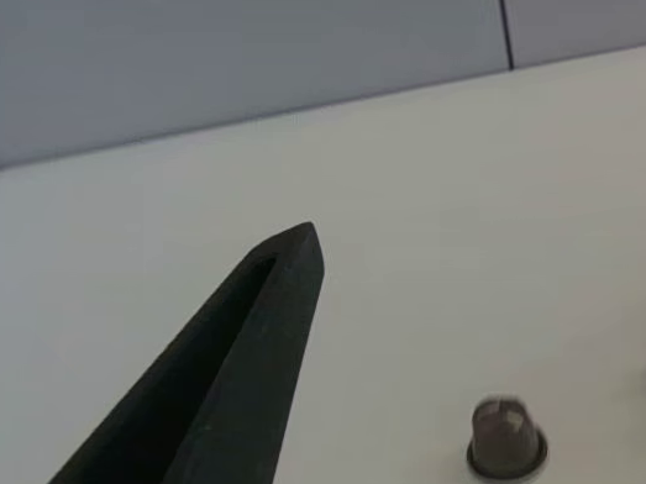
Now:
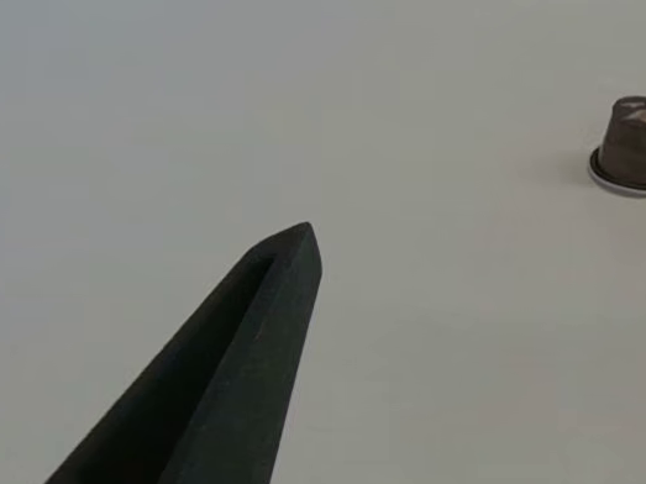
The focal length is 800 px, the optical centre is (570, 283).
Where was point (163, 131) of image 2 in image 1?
out of view
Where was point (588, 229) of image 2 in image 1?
out of view
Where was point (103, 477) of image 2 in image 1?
on the gripper
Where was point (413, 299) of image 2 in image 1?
out of view
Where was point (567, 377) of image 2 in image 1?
out of view
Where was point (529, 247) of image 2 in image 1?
out of view
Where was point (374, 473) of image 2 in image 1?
out of view
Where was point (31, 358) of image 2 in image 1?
out of view
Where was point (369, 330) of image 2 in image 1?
out of view
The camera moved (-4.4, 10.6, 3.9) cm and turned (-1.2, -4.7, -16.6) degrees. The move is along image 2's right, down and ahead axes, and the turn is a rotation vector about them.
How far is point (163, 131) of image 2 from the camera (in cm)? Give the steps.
Match in image 1: out of view, so can't triangulate
Depth ≈ 32.1 cm
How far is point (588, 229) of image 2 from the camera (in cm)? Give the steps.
Match in image 1: out of view, so can't triangulate
Depth ≈ 28.9 cm
